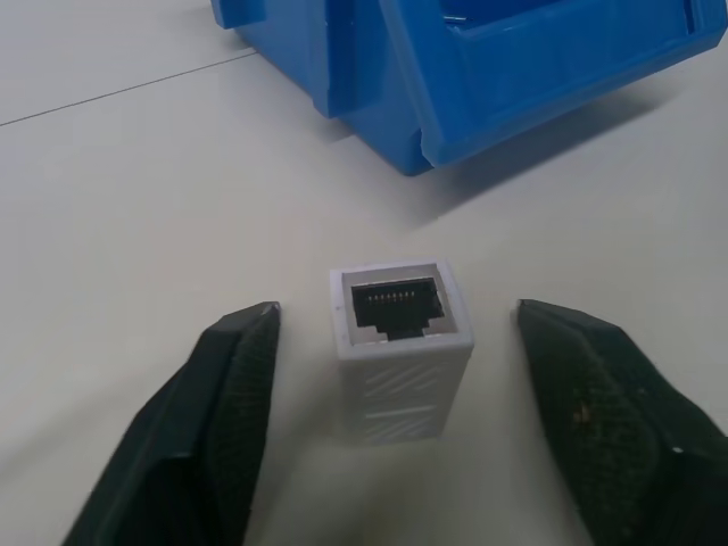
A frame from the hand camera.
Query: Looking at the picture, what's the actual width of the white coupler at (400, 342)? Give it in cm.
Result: Best guess: 2.3 cm.
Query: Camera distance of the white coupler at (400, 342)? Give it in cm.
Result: Somewhere near 7.6 cm.
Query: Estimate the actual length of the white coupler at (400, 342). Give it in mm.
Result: About 35 mm.
